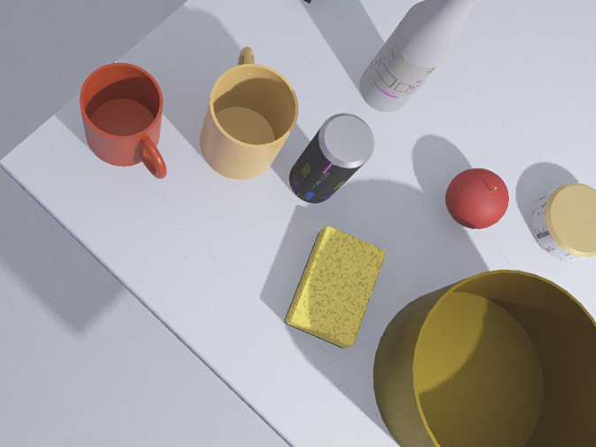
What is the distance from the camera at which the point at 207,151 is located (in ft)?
2.331

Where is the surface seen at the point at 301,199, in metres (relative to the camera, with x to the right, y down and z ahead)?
(0.004, -0.026, 0.745)

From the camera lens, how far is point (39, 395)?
1.381m

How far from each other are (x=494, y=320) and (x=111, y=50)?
3.798ft

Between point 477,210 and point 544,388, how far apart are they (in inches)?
8.14

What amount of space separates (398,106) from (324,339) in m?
0.276

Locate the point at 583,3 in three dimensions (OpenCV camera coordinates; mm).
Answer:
(361, -279, 899)

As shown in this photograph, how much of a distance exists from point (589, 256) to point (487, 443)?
0.233m

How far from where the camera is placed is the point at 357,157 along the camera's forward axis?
24.84 inches

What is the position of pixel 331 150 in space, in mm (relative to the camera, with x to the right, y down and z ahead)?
(30, -66, 626)

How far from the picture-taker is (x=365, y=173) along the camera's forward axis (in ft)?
2.548

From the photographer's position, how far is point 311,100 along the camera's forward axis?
2.566 feet

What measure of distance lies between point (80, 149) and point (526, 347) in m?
0.523

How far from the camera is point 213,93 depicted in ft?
2.121

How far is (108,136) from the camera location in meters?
0.635

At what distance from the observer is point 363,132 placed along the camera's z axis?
0.638 metres

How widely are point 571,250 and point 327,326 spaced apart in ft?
0.951

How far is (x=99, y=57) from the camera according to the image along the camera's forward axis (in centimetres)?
157.4
